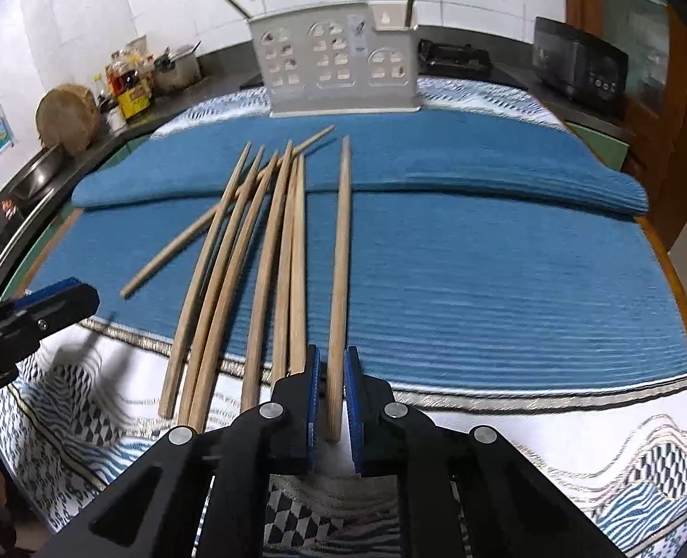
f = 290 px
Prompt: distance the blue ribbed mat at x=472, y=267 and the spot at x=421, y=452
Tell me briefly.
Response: Best guess: 123 millimeters.

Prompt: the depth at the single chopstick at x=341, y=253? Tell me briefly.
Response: Approximately 165 millimeters.

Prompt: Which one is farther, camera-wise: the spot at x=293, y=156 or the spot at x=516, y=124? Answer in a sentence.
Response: The spot at x=516, y=124 is the farther one.

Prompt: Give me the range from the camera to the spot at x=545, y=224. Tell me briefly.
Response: Estimated at 176 millimeters.

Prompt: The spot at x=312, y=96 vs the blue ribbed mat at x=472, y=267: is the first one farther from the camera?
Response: Yes.

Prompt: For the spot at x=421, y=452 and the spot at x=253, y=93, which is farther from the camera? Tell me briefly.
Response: The spot at x=253, y=93, by depth.

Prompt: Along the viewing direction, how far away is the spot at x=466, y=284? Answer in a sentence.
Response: The spot at x=466, y=284 sits about 153 millimeters away.

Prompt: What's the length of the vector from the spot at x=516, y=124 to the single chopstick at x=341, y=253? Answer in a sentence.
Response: I get 297 millimeters.

